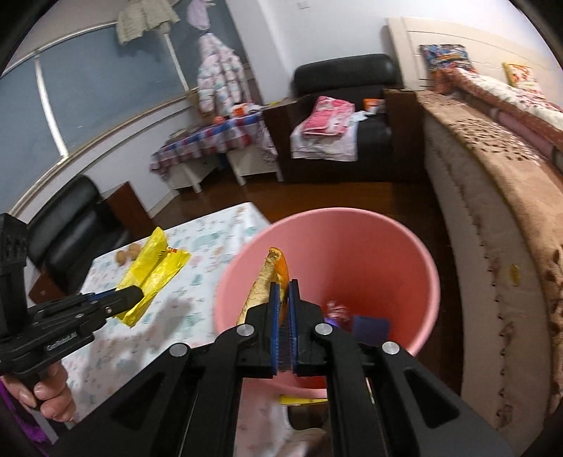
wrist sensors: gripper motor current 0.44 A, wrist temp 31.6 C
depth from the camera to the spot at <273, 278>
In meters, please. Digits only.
0.121
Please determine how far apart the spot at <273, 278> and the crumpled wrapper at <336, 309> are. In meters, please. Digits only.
0.244
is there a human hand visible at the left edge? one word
Yes
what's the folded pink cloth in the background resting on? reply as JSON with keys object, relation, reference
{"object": "folded pink cloth", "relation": "on", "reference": "black armchair"}
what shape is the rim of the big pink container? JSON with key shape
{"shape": "round"}
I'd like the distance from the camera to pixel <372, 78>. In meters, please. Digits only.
1.147
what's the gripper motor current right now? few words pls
0.44 A
